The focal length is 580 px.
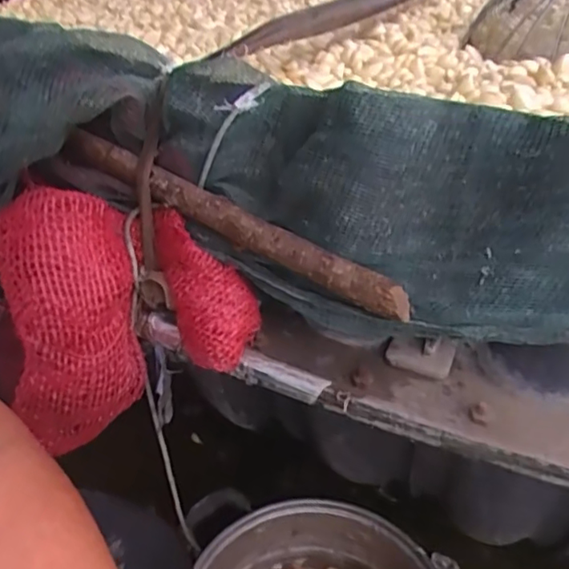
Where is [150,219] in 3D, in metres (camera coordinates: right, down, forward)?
(-0.101, -0.049, 0.434)

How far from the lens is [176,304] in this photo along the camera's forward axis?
41.0cm

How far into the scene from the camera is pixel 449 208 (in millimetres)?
363

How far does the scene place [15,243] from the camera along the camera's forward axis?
39.1 cm

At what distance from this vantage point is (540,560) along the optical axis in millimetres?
805

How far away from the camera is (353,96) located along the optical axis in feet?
1.154

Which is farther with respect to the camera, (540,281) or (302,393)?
(302,393)

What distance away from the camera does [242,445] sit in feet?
3.052

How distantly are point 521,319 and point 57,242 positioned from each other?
11.87 inches

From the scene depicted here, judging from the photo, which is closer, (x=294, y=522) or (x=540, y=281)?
(x=540, y=281)

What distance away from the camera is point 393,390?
398 mm

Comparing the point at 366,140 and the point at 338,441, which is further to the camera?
the point at 338,441

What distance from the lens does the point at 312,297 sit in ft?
1.320

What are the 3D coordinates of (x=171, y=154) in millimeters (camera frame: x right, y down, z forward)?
(-84, -97, 428)

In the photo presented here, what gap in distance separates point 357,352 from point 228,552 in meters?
0.363

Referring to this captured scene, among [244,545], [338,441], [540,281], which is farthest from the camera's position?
[244,545]

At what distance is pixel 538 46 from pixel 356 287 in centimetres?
52.2

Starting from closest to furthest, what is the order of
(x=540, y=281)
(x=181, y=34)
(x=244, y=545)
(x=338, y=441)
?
(x=540, y=281)
(x=338, y=441)
(x=244, y=545)
(x=181, y=34)

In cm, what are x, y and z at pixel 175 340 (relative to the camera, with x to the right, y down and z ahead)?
(-8.4, 4.4, 44.5)

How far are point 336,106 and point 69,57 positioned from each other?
212 millimetres

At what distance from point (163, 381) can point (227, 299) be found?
9.3 cm

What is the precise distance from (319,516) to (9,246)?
48.0 cm

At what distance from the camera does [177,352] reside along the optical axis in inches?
17.83
